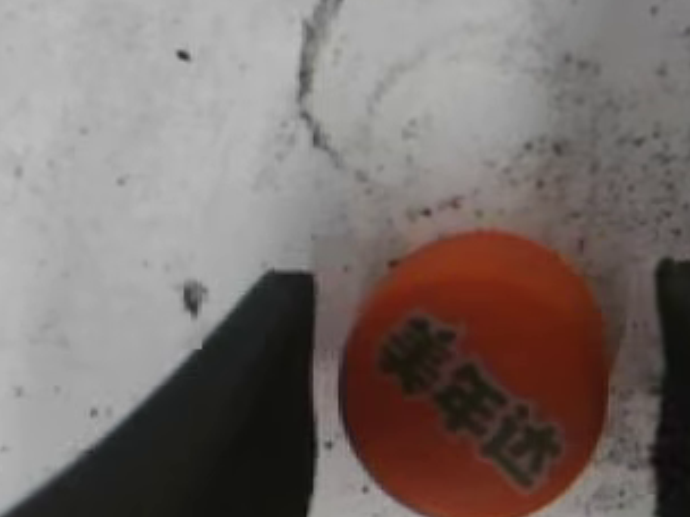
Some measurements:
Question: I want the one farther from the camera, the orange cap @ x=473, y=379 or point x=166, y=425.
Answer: orange cap @ x=473, y=379

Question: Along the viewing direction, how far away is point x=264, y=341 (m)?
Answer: 0.104

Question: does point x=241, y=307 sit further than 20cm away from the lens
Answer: Nope

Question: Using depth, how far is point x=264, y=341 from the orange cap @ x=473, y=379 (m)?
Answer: 0.025

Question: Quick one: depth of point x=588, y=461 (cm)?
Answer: 11.9

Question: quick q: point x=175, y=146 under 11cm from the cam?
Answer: Nope

